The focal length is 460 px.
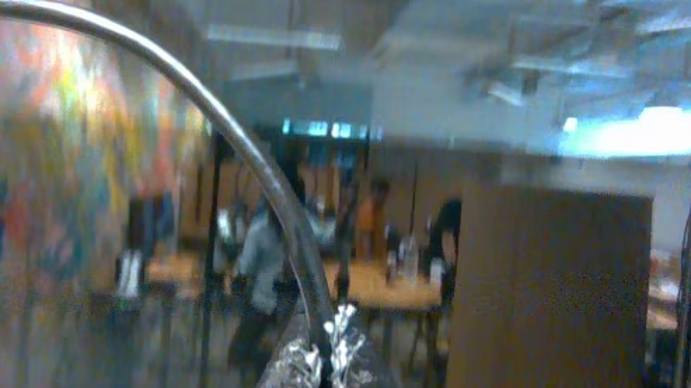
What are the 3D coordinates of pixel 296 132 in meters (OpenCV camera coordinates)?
(-0.285, -0.353, 2.584)

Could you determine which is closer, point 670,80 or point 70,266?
point 70,266

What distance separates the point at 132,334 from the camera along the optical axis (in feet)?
6.558

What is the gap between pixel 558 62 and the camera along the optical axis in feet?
9.345

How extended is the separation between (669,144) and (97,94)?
120.48 inches

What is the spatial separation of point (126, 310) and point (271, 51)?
155.5 cm

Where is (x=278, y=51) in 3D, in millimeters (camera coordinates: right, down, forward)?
(-388, -817, 2559)

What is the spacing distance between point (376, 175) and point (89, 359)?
67.81 inches

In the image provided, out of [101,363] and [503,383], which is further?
[101,363]

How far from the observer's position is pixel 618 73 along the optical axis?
9.117ft

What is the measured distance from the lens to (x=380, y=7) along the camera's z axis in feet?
8.708

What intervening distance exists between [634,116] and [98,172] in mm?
2967

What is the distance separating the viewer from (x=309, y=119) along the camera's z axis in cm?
261.6

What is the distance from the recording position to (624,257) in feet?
2.813

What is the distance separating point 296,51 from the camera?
2587 mm

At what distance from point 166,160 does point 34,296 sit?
0.839 metres

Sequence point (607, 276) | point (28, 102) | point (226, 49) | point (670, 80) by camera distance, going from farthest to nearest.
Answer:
1. point (670, 80)
2. point (226, 49)
3. point (28, 102)
4. point (607, 276)

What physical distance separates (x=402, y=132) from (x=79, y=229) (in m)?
1.817

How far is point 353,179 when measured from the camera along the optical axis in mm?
2658

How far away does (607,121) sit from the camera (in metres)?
2.831

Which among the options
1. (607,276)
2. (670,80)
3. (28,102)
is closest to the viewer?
(607,276)

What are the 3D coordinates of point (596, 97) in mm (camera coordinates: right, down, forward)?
(1512, -587, 2831)

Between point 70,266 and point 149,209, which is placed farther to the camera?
point 149,209
